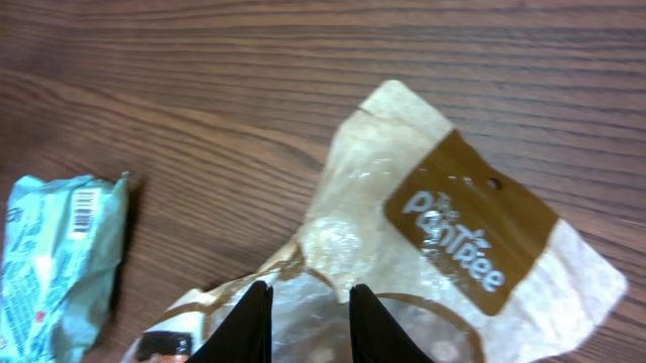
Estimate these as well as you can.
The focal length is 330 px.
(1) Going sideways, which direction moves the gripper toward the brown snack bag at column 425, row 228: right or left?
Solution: right
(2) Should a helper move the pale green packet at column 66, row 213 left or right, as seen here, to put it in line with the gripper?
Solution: right
